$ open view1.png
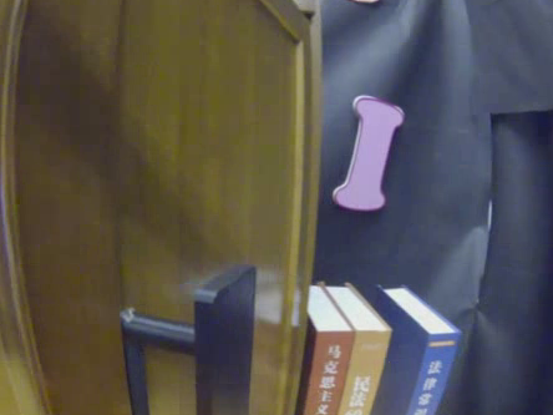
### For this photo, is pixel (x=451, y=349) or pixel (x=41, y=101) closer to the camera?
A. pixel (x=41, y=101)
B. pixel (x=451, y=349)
A.

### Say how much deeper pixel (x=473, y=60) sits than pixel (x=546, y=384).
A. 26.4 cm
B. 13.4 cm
A.

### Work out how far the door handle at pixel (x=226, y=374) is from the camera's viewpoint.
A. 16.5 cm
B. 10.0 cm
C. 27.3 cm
B.

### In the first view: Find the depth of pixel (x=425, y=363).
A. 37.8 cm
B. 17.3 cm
A.

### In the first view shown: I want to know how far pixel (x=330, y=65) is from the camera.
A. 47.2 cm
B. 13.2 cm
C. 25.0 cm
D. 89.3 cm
D.

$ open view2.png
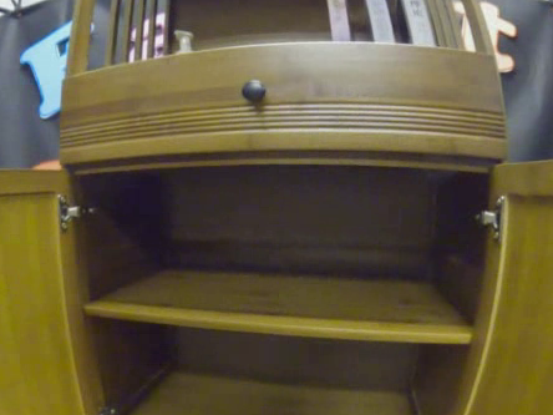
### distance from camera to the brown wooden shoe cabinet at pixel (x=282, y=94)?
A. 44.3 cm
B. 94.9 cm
A.

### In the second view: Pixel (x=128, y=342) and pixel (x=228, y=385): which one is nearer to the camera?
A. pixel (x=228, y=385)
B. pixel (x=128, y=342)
B.

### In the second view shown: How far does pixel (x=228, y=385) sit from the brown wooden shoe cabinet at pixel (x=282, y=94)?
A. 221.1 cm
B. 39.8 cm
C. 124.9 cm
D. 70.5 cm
D.

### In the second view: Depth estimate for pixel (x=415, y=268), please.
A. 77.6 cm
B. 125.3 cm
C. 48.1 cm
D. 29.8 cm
A.

